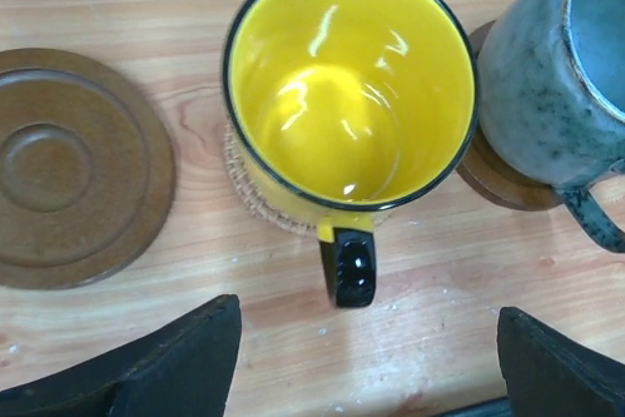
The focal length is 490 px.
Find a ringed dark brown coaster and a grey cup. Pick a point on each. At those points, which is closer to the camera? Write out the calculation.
Ringed dark brown coaster: pixel (68, 160), depth ≈ 22.2 cm
Grey cup: pixel (605, 61), depth ≈ 25.0 cm
Comparison: 22.2 < 25.0
Closer: ringed dark brown coaster
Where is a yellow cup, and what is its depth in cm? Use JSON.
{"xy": [352, 87], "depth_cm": 23.5}
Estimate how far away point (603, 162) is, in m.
0.206
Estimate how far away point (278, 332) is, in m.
0.243
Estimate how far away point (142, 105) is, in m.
0.227
